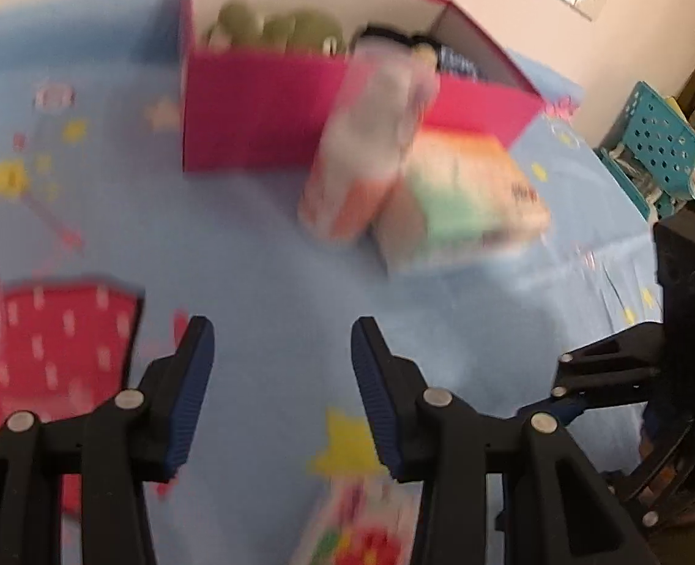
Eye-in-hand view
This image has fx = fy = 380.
Query: How far away from the viewer does the small tissue pack at 353,545 sit (centimeters)?
Result: 12.7 cm from the camera.
Query: Which is nearer in depth, the surface at 232,206 or the surface at 517,60?
Result: Should be the surface at 232,206.
Query: the surface at 408,319 further than 12 cm from cam
(yes/no)
Result: Yes.
Query: How far into the scene is the surface at 326,548, counting from the camera (centimeters)?
Result: Estimated at 12.6 cm.
